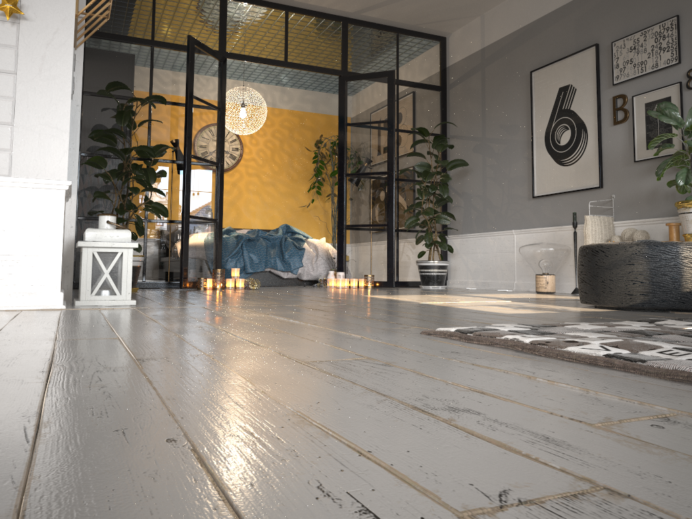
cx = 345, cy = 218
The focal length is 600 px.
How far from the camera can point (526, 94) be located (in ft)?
19.3

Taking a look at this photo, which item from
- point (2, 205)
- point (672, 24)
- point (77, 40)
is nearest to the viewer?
point (2, 205)

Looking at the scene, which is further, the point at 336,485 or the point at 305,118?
the point at 305,118

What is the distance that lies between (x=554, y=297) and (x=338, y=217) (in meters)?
2.64

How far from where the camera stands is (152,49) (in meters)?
5.76

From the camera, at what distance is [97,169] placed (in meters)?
5.48

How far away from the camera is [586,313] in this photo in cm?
273

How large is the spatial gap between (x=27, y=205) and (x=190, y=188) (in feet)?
8.85

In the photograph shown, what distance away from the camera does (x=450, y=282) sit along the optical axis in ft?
22.6

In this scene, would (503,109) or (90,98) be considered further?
(503,109)

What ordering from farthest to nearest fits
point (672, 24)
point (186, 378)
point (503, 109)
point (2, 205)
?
point (503, 109) → point (672, 24) → point (2, 205) → point (186, 378)

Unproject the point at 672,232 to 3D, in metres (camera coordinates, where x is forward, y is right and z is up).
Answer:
(4.10, 2.24, -0.09)

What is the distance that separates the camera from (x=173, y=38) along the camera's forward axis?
5854mm

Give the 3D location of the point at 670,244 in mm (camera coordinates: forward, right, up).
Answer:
(2868, 1554, -123)

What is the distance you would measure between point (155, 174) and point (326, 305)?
2.76 m

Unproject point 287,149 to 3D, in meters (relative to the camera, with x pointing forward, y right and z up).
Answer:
(9.10, -0.89, 1.06)

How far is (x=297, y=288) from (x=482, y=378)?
4891mm

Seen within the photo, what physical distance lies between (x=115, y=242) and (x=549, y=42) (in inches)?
173

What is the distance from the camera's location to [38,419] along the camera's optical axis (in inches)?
30.1

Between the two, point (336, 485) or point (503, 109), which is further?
point (503, 109)

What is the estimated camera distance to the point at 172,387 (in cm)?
97

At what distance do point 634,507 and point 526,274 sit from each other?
5.50 m

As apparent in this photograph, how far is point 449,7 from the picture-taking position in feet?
21.0
